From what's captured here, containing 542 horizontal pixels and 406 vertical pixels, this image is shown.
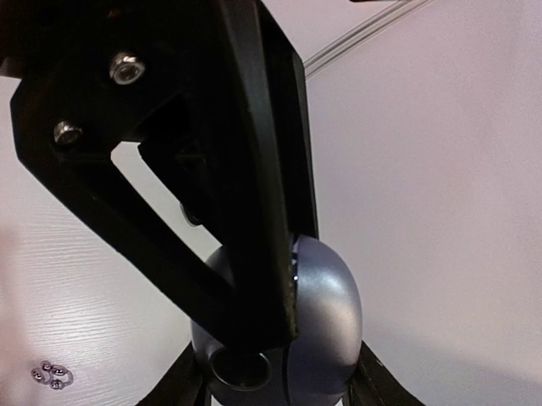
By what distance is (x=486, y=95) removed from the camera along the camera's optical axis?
432mm

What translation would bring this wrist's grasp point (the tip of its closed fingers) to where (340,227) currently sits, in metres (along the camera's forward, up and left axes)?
(0.533, -0.004, -0.149)

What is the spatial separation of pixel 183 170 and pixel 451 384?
654 millimetres

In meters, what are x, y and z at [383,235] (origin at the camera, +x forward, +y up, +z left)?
(0.565, -0.069, -0.229)

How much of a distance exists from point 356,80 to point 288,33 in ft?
0.62

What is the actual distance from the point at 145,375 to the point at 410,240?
517 millimetres

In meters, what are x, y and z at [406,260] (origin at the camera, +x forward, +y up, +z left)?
(0.530, -0.116, -0.270)

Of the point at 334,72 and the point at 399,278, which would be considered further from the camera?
the point at 334,72

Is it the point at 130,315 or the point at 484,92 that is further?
the point at 484,92

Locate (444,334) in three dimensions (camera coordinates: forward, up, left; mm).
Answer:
(464, -264, -343)

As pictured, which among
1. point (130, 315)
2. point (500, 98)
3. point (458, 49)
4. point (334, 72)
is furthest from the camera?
point (334, 72)

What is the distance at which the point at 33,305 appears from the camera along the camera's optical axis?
0.24 m

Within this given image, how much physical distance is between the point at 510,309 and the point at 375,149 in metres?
0.43

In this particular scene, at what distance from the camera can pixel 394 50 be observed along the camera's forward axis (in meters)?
0.55

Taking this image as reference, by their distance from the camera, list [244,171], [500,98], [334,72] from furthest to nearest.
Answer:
[334,72]
[500,98]
[244,171]

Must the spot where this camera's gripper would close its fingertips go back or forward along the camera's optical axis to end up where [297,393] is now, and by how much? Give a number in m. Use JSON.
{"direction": "back", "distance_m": 0.030}

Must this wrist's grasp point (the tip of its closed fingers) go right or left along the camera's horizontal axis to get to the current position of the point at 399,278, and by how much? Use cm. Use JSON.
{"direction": "right", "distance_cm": 25.7}

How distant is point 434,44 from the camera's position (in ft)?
1.62

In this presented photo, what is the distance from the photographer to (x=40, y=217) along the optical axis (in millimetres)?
287

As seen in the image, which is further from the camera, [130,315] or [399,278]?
[399,278]

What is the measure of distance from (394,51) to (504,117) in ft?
0.93

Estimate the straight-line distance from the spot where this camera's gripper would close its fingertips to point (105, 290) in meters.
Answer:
0.32

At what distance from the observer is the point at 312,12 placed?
0.51m

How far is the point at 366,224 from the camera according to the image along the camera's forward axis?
58.9 centimetres

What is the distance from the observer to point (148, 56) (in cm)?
3.8

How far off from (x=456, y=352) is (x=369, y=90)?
59.3cm

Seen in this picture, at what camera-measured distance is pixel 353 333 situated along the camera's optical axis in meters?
0.06
